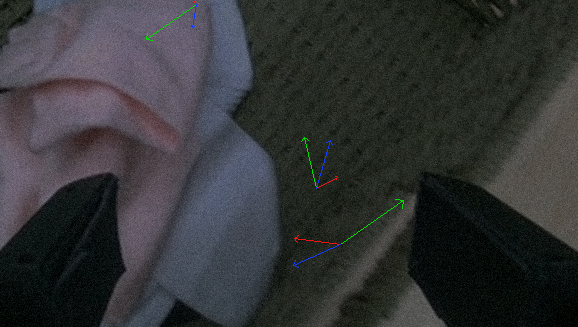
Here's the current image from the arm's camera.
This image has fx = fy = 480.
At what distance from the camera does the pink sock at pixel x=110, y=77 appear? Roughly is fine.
17 centimetres
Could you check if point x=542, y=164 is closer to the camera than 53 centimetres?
yes
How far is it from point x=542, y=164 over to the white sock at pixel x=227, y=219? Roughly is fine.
20 centimetres
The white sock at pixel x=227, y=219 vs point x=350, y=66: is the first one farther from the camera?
no
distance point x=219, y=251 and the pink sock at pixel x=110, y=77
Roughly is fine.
9 centimetres
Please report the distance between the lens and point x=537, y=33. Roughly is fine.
20 centimetres
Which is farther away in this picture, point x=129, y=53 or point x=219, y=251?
point x=219, y=251
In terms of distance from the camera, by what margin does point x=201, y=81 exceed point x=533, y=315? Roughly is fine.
12 centimetres
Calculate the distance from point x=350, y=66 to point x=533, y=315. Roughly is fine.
21 centimetres
